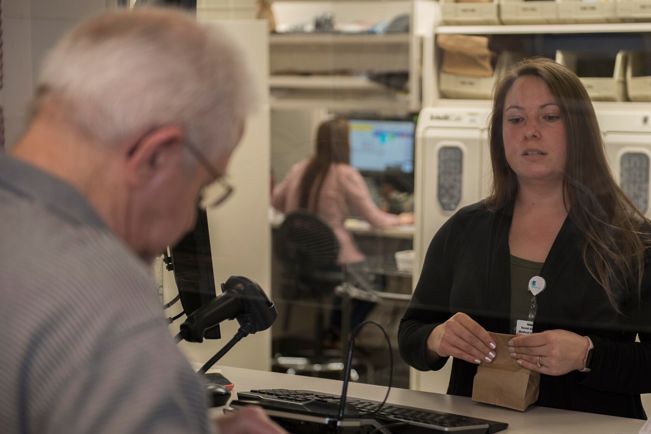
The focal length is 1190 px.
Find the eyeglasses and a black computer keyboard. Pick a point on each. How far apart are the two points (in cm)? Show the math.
Eyeglasses: at (215, 185), depth ≈ 138.4 cm
Black computer keyboard: at (388, 413), depth ≈ 186.7 cm
Offset across the image ≈ 39.3 cm
Depth offset = 186.7 - 138.4 = 48.3 cm
Total distance = sqrt(offset across the image^2 + depth offset^2) = sqrt(39.3^2 + 48.3^2) = 62.3 cm
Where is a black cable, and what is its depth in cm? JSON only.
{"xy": [349, 360], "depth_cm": 178.7}
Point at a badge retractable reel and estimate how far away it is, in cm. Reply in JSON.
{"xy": [531, 314], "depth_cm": 226.3}
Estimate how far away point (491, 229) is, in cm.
237.6
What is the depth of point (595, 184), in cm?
228.4
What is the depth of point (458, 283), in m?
2.344
